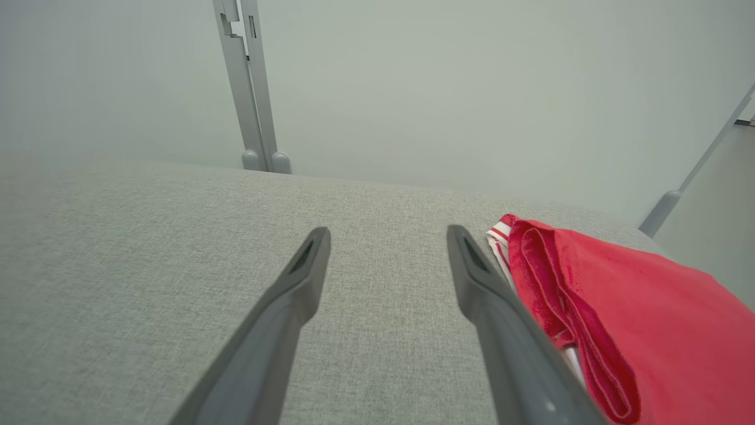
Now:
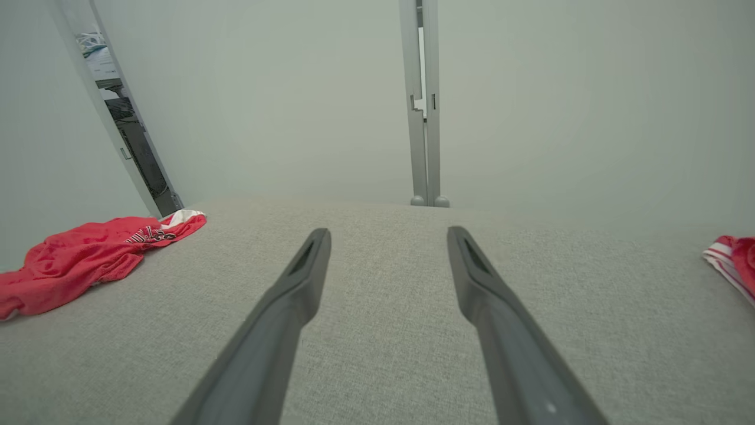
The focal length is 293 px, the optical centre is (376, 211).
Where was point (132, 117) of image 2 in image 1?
out of view
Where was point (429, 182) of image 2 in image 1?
[263, 135]
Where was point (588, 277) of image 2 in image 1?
[344, 273]
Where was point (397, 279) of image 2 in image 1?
[63, 295]
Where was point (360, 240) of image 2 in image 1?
[57, 225]
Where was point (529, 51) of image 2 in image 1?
out of view
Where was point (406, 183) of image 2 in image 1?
[233, 134]
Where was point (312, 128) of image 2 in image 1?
[92, 50]
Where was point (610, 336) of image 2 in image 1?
[328, 372]
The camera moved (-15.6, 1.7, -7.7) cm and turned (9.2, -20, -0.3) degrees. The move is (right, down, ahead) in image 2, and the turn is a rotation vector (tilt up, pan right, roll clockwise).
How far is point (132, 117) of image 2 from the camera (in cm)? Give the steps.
Same point in image 1: out of view, so can't triangulate
Estimated depth ≈ 109.3 cm
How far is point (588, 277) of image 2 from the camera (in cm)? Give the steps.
Same point in image 1: (344, 273)
Lens distortion: small
Corrected for the turn = (344, 273) rotated by (-9.2, 20, 0.3) degrees = (449, 327)
Disparity in x = 449 - 588 = -139 px
Pixels from centre = 449 - 376 = 73 px
Depth = (focal length · move right - pixels from centre · move ahead) / disparity = (293 · (-15.6) - 73 · (-7.7)) / (-139) = (-4570.8 - (-562.1)) / (-139) = -4008.7 / (-139) = 28.8 cm
